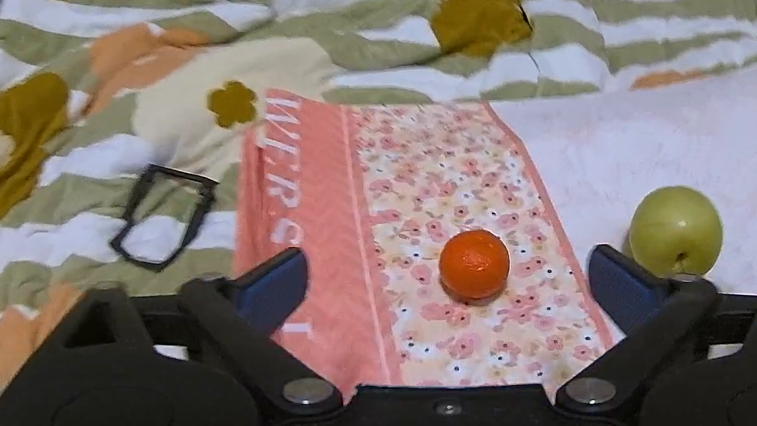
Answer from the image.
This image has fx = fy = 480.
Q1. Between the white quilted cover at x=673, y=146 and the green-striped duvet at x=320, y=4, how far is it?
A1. About 615 mm.

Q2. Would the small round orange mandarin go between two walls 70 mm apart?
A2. Yes.

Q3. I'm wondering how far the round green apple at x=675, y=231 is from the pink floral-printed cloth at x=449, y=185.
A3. About 138 mm.

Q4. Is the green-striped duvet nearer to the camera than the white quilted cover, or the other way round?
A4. The white quilted cover.

